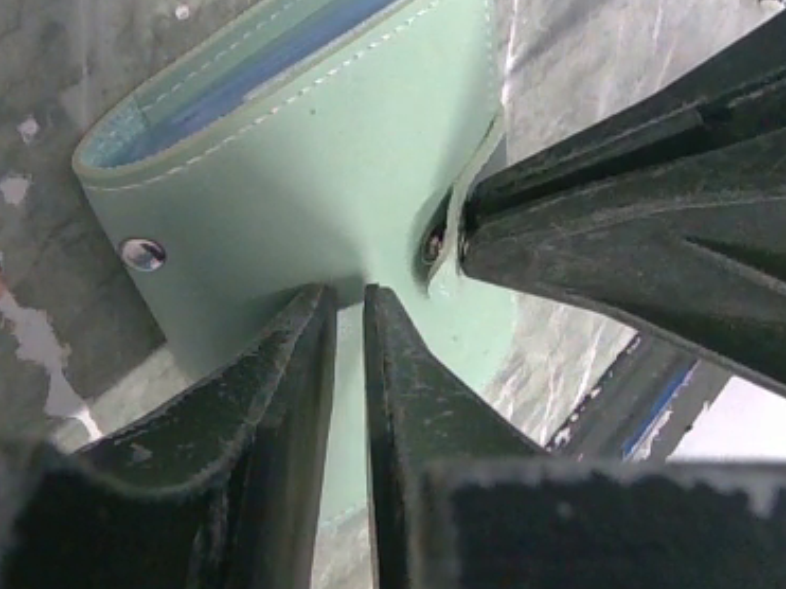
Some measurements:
### does the tool need to go right to center on the metal snap at column 143, row 253
Write 1 for yes and 0 for no.
0

